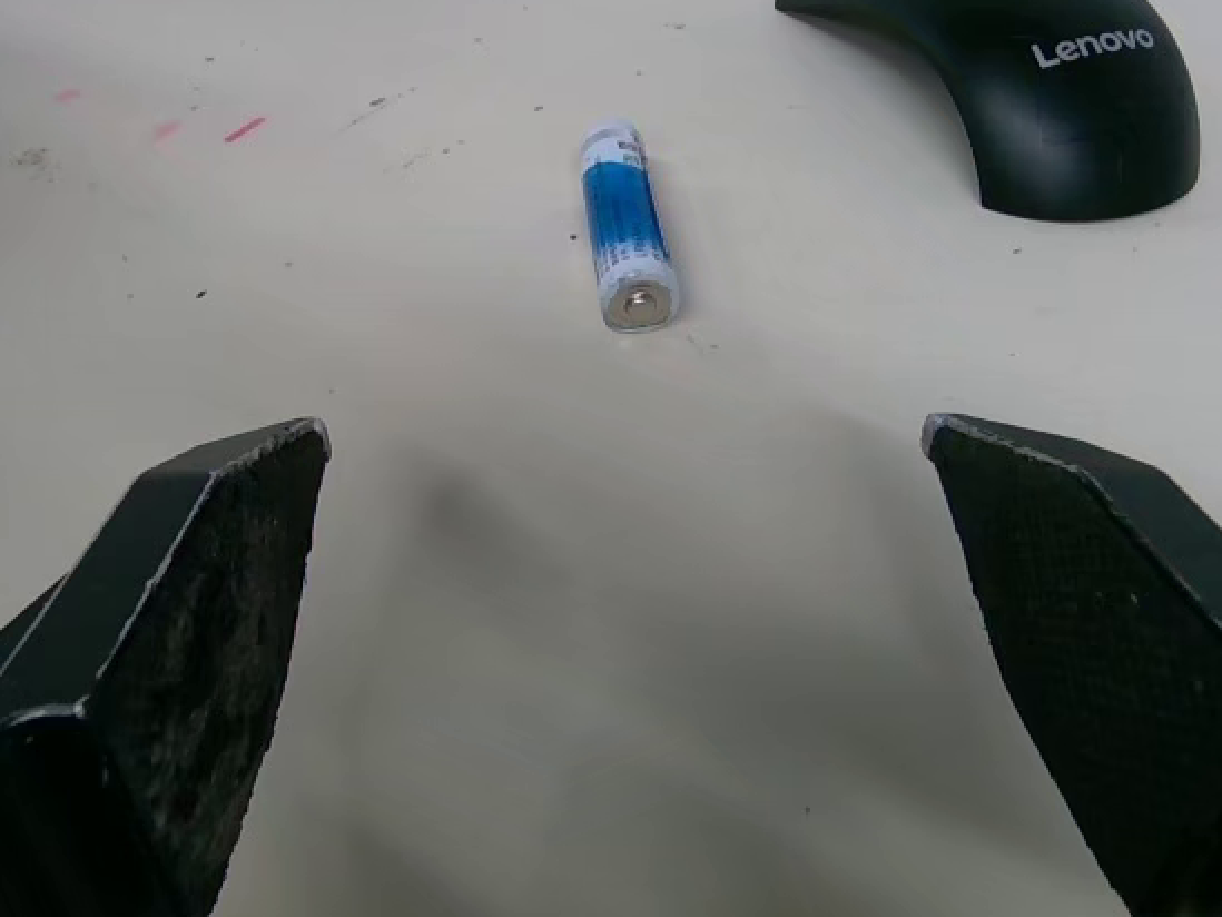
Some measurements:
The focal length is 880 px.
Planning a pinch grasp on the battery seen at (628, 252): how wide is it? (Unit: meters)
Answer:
0.013 m
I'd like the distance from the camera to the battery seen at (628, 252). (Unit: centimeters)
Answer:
15.1 cm
